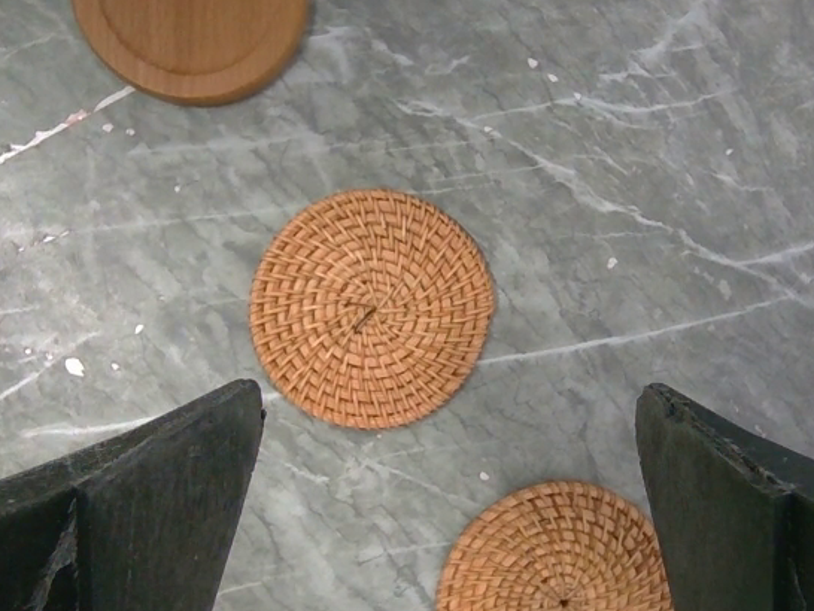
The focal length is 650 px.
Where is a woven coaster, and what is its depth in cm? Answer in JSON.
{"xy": [370, 291], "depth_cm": 26.6}
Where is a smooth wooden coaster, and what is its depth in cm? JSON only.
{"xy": [194, 26], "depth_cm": 25.6}
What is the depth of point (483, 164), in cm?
27.7
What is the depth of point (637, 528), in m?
0.283
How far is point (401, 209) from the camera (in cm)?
26.9
